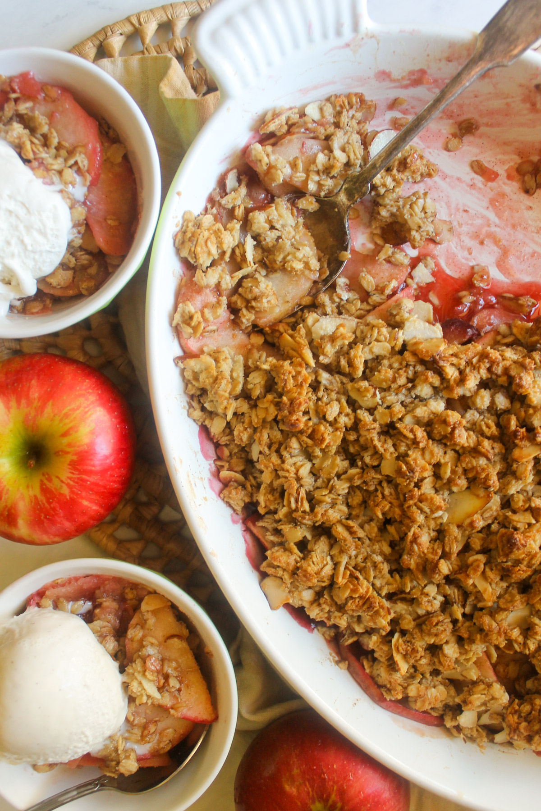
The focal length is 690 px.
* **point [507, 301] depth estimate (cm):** 33
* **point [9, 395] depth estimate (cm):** 31
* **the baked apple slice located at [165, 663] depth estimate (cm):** 31
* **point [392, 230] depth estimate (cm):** 33
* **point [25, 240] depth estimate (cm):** 28
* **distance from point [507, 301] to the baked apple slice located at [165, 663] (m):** 0.23
